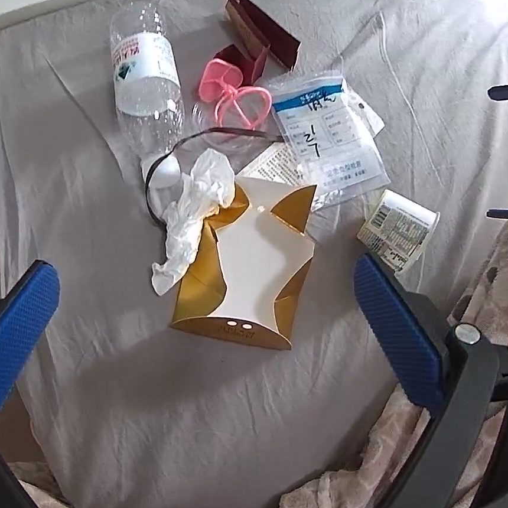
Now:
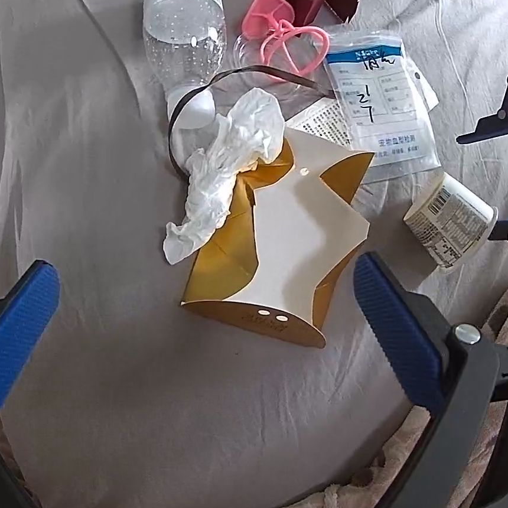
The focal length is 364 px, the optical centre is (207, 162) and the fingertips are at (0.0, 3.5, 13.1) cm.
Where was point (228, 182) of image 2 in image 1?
[194, 226]
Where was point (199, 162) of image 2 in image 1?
[172, 213]
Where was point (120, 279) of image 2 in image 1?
[122, 311]
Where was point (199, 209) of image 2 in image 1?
[175, 250]
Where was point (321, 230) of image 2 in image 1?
[281, 254]
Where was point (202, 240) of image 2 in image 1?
[180, 273]
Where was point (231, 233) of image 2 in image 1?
[205, 265]
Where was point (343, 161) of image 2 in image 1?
[288, 196]
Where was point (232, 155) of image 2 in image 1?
[195, 204]
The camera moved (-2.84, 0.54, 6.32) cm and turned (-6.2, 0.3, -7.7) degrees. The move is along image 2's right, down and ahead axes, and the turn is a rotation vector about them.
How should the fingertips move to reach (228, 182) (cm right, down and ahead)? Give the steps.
Match in image 1: (194, 226)
Lens distortion: small
With the camera's turn undone = (194, 226) rotated by (6.2, -0.3, 7.7) degrees = (187, 184)
Parallax in x = 187 - 228 = -41 px
Pixels from centre = 187 - 207 = -20 px
Depth = (focal length · move right - pixels from centre · move ahead) / parallax = (364 · (-2.84) - (-20) · 6.32) / (-41) = (-1033.76 - (-126.4)) / (-41) = -907.36 / (-41) = 22.1 cm
Right of the camera = (x - centre x) · depth / focal length = (228 - 207) · 22.1 / 364 = 1.3 cm
Down from the camera = (y - centre y) · depth / focal length = (182 - 162) · 22.1 / 364 = 1.2 cm
From the fingertips = (right, down, depth) - fingertips = (1.3, 1.2, 22.1) - (0.0, 3.5, 13.1) = (1.3, -2.3, 9.0) cm
Between the fingers? no
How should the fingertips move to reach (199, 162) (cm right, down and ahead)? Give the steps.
Match in image 1: (172, 213)
Lens distortion: small
With the camera's turn undone = (172, 213) rotated by (6.2, -0.3, 7.7) degrees = (167, 168)
Parallax in x = 167 - 199 = -32 px
Pixels from centre = 167 - 207 = -40 px
Depth = (focal length · move right - pixels from centre · move ahead) / parallax = (364 · (-2.84) - (-40) · 6.32) / (-32) = (-1033.76 - (-252.8)) / (-32) = -780.96 / (-32) = 24.4 cm
Right of the camera = (x - centre x) · depth / focal length = (199 - 207) · 24.4 / 364 = -0.5 cm
Down from the camera = (y - centre y) · depth / focal length = (162 - 162) · 24.4 / 364 = 0.0 cm
From the fingertips = (right, down, depth) - fingertips = (-0.5, 0.0, 24.4) - (0.0, 3.5, 13.1) = (-0.5, -3.5, 11.3) cm
Between the fingers? no
